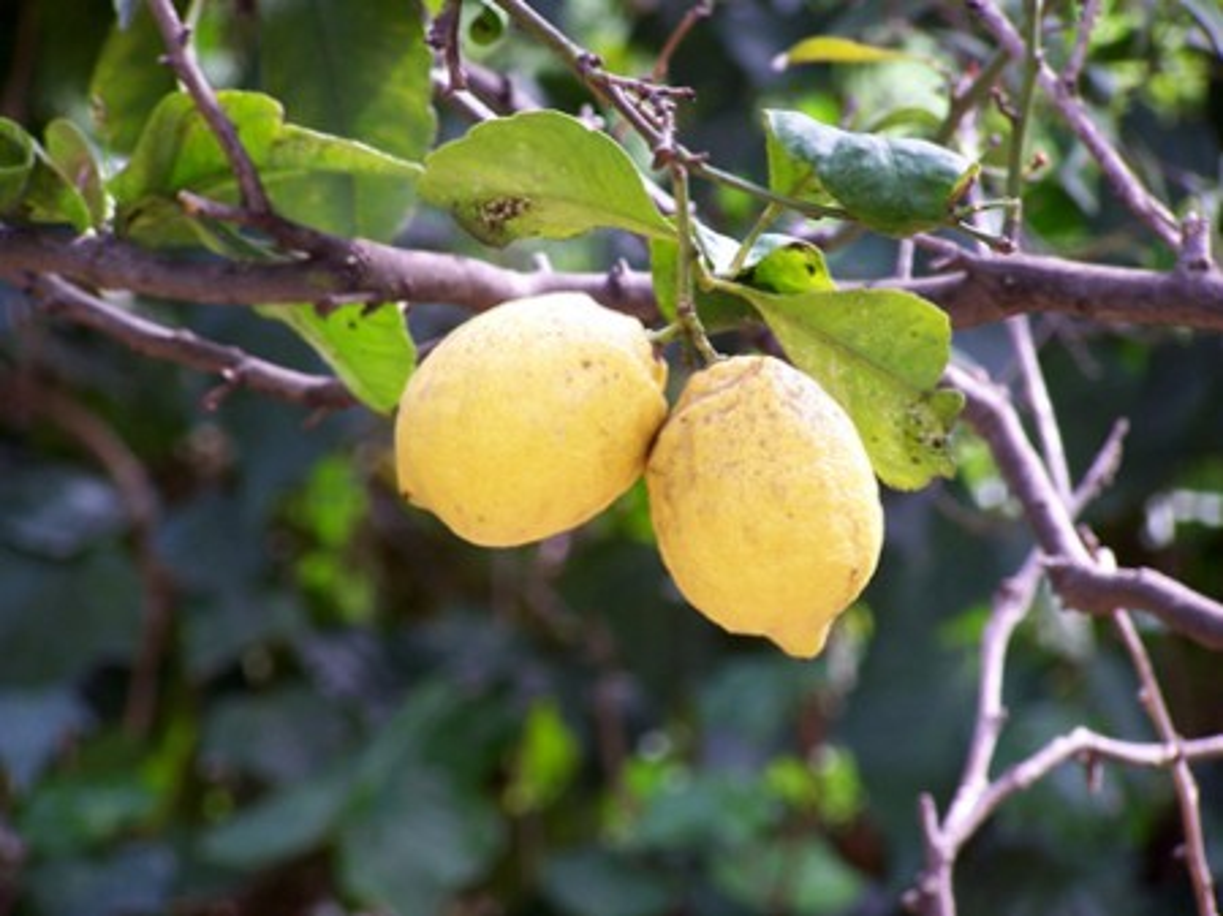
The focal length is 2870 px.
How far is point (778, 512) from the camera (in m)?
0.72
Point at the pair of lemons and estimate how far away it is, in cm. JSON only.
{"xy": [612, 425], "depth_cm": 74.0}
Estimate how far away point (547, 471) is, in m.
0.73
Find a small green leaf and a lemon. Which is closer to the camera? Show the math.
Small green leaf: pixel (281, 164), depth ≈ 86.6 cm
Lemon: pixel (765, 501), depth ≈ 72.1 cm
Compare the depths: 72.1 < 86.6
Closer to the camera: lemon
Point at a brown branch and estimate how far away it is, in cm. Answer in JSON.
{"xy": [188, 349], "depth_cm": 90.1}
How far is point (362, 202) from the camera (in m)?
0.93
